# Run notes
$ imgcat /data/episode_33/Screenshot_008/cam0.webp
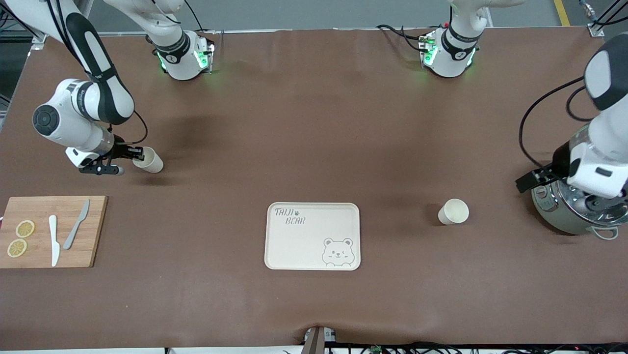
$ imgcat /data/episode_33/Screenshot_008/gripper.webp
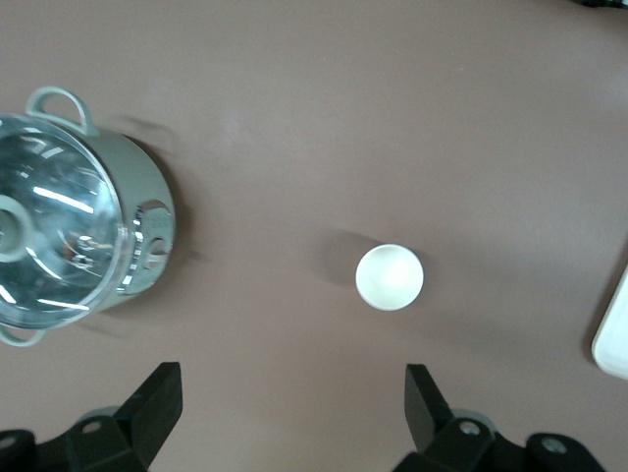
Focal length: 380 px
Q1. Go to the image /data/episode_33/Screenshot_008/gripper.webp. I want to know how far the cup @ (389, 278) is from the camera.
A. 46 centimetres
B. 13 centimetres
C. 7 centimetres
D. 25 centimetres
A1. A

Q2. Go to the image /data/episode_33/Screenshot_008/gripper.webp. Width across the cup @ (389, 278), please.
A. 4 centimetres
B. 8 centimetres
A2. B

